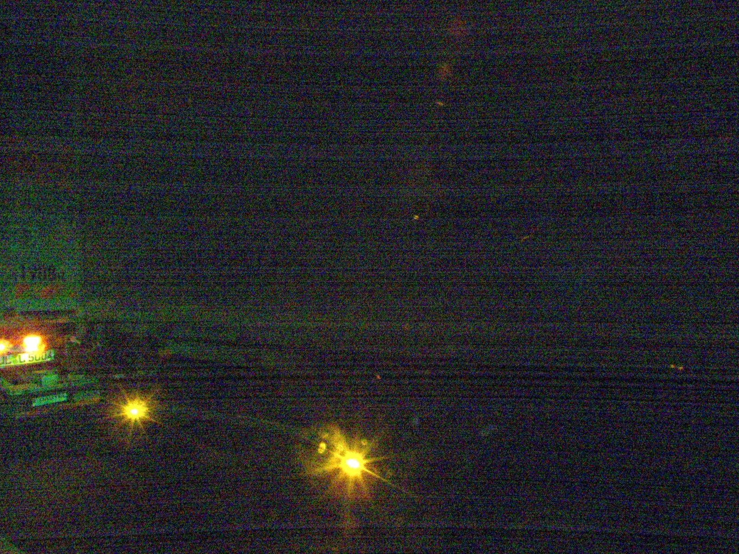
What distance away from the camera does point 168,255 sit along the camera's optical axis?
2740 mm

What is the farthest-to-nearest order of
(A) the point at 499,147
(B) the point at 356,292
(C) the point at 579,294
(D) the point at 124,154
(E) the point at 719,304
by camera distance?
(D) the point at 124,154
(B) the point at 356,292
(A) the point at 499,147
(C) the point at 579,294
(E) the point at 719,304

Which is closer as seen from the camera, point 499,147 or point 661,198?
point 661,198

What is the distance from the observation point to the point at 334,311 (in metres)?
2.09

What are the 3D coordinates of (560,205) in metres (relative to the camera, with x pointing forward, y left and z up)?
(1.49, -0.64, 0.23)

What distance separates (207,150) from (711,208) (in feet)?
7.64

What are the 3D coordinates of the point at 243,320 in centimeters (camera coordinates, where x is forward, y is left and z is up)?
(224, 61, -21)

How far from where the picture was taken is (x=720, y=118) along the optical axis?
1213 millimetres

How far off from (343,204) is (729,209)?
1.40 meters

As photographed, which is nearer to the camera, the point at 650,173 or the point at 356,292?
the point at 650,173

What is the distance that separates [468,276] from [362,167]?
69 centimetres

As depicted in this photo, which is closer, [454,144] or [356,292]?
[454,144]

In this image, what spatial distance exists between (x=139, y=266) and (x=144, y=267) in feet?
0.34

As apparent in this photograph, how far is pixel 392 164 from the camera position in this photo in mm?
1927

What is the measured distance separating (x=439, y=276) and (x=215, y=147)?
157cm

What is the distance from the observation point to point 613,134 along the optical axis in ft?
4.48

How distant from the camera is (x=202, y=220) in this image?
259cm

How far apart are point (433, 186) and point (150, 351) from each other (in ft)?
13.6

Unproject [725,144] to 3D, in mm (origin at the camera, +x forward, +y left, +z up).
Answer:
(1314, -1066, 381)

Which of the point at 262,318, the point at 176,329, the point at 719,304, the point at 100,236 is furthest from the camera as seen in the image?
the point at 100,236

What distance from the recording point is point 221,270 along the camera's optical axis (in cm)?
238

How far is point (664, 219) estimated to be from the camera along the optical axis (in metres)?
1.46

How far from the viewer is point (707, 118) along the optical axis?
4.07ft
